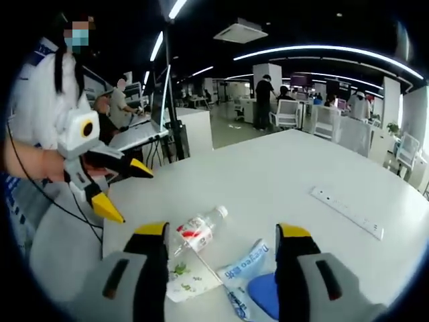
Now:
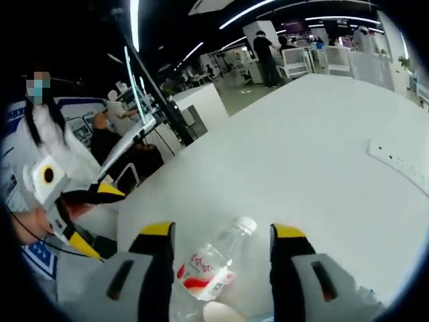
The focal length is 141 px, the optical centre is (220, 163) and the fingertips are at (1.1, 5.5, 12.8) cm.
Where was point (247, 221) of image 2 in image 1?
[223, 208]
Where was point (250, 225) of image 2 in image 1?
[224, 211]
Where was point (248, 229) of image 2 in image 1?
[223, 213]
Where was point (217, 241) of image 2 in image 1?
[205, 215]
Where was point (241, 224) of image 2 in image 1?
[220, 209]
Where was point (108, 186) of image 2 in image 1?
[139, 163]
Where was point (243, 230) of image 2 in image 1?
[220, 212]
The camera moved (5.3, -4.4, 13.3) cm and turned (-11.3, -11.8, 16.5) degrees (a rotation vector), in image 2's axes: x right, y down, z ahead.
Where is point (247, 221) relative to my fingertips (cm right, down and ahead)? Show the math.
Match in image 1: (223, 208)
Lens distortion: small
With the camera's turn undone = (223, 208) rotated by (11.3, 11.8, -16.5) degrees = (260, 173)
Shift in y = 173 - 221 = -48 px
Pixels from centre = 173 - 163 = 10 px
Depth = (focal length × move down - pixels from centre × move ahead) / shift = (141 × (-4.4) - 10 × 13.3) / (-48) = (-620.4 - 133) / (-48) = -753.4 / (-48) = 15.7 cm
Right of the camera ≈ 3.2 cm
Down from the camera ≈ 7.0 cm
Offset = (right, down, depth) - fingertips = (3.2, 7.0, 15.7) - (1.1, 5.5, 12.8) = (2.1, 1.5, 2.9) cm
If I closed now, would that point be between the fingertips? no
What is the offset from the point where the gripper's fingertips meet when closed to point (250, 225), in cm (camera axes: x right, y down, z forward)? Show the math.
Match in image 1: (224, 211)
Lens distortion: small
With the camera's turn undone = (224, 211) rotated by (11.3, 11.8, -16.5) degrees = (262, 176)
Shift in y = 176 - 225 = -49 px
Pixels from centre = 176 - 163 = 13 px
Depth = (focal length × move down - pixels from centre × move ahead) / shift = (141 × (-4.4) - 13 × 13.3) / (-49) = (-620.4 - 172.9) / (-49) = -793.3 / (-49) = 16.2 cm
Right of the camera ≈ 3.7 cm
Down from the camera ≈ 7.8 cm
Offset = (right, down, depth) - fingertips = (3.7, 7.8, 16.2) - (1.1, 5.5, 12.8) = (2.6, 2.3, 3.4) cm
If I closed now, would that point be between the fingertips? no
